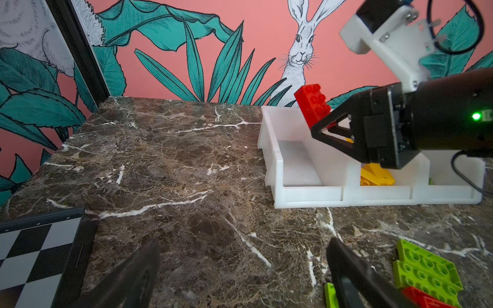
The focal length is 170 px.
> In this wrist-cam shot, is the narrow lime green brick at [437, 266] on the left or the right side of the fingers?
Right, judging by the image.
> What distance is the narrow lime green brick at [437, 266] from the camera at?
Close to 23.1 cm.
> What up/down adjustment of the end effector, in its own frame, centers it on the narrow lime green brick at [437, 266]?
14.8 cm down in the wrist view.
